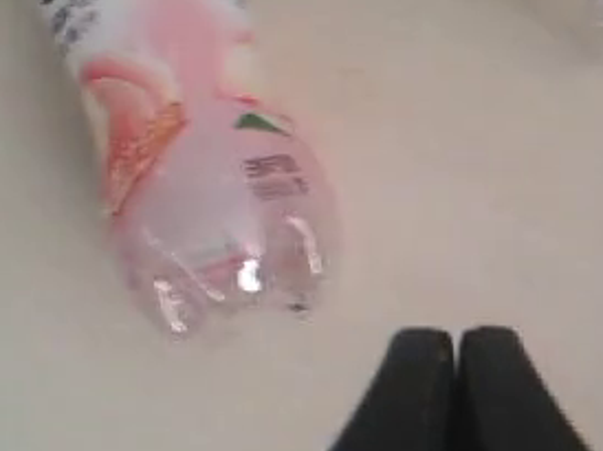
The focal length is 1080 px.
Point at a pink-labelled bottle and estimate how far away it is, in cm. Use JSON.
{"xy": [221, 221], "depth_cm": 30.4}
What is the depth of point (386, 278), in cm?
35.4
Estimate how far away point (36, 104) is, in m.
0.401
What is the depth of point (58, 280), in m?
0.379
